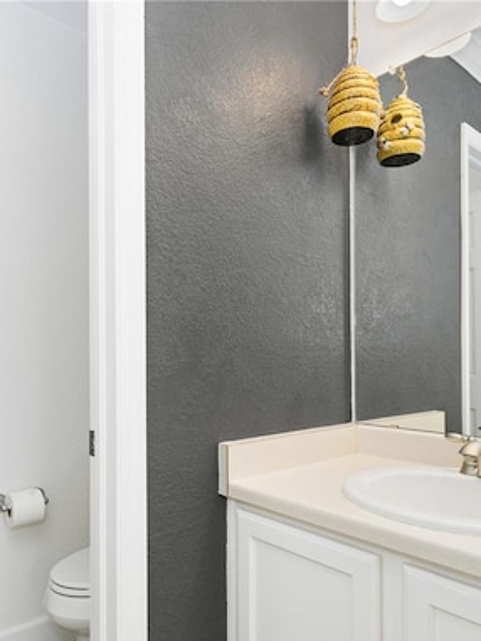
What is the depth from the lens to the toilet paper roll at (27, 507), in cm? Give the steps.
Edge pixels: (8, 505), (47, 505)
Physical size across the view ≈ 14.3 cm
Size in the image = 47 − 8 = 39 px
Focal length ≈ 490 px
Depth = focal length × physical size / size in the image = 490 × 14.3 / 39 = 179.7 cm
